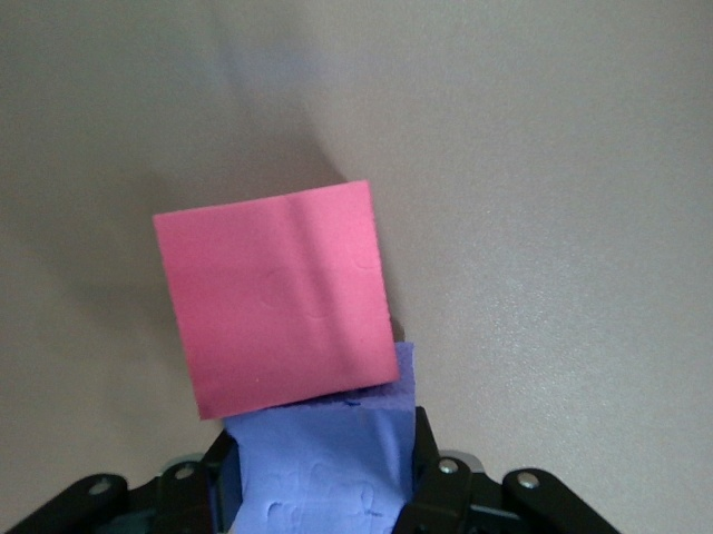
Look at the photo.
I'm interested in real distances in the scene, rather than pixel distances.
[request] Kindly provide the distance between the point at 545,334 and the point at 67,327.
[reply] 21.2 cm
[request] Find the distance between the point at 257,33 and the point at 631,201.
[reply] 16.6 cm
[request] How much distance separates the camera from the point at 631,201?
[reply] 17.5 cm
